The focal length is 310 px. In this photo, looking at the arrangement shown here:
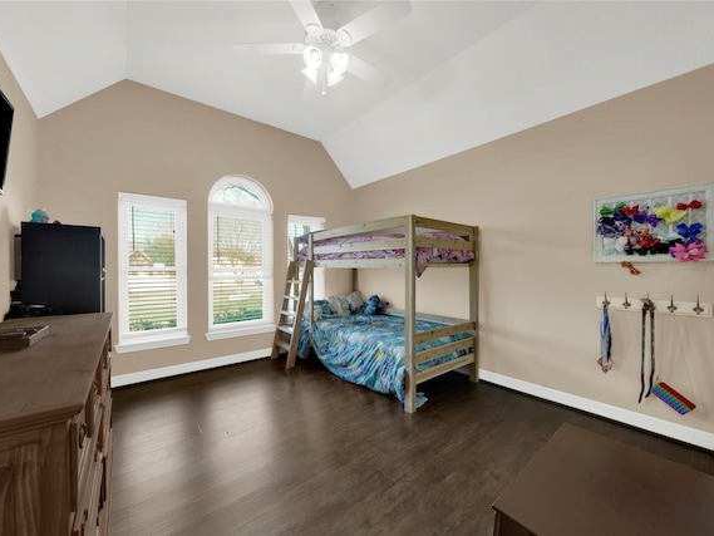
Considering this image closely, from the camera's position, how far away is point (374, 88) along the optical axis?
10.6 feet

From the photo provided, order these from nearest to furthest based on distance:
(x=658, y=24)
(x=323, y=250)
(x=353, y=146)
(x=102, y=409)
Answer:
1. (x=102, y=409)
2. (x=658, y=24)
3. (x=323, y=250)
4. (x=353, y=146)

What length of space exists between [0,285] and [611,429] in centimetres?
430

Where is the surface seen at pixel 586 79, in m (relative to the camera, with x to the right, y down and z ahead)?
(1.87, -1.54, 2.52)

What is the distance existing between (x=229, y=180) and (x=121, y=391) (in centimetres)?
257

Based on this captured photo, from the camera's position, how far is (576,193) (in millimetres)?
2701

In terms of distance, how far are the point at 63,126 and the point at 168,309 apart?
1979 millimetres

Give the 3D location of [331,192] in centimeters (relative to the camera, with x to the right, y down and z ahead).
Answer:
(-40, -119, 483)

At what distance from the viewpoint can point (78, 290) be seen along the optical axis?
6.72ft

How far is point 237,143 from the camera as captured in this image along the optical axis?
150 inches

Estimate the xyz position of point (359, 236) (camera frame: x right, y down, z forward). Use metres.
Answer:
(0.02, -0.34, 3.33)

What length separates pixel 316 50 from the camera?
2057mm

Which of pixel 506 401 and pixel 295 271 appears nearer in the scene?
pixel 506 401

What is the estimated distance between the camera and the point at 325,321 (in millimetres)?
3916

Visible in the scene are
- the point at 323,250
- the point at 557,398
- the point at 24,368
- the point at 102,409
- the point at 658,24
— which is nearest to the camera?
the point at 24,368

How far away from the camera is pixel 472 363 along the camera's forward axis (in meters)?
3.32

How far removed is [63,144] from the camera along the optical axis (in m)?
2.79

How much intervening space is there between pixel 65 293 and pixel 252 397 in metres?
1.67

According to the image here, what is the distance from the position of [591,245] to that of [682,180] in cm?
68

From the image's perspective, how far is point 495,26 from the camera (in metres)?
2.41

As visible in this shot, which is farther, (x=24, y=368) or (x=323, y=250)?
(x=323, y=250)

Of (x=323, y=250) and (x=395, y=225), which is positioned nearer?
(x=395, y=225)

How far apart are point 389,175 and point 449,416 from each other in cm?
325
